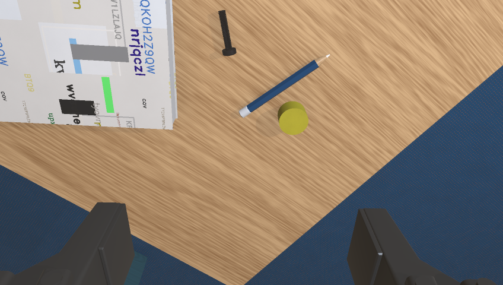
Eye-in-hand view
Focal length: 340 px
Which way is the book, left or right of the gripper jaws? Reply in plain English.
Left, judging by the image.
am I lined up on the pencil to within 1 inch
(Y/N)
N
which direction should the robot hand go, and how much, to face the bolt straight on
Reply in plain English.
That's 0.9 inches left and 0.2 inches up.
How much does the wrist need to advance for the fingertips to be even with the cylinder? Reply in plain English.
10.7 inches from the fingertips.
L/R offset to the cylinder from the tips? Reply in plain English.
Best guess: 2.0 inches right.
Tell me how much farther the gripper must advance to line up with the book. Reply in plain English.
It's 10.3 inches.
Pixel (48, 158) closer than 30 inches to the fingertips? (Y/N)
Y
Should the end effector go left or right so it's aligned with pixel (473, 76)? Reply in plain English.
Right, judging by the image.
